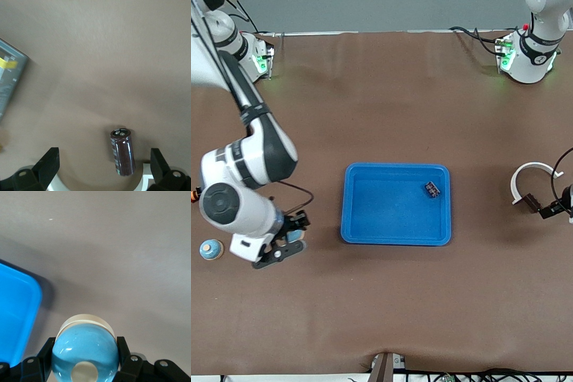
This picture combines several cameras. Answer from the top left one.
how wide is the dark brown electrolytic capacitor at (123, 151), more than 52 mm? No
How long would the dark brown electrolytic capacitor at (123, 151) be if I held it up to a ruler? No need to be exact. 68 mm
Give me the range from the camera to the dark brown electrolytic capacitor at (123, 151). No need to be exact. 213 mm
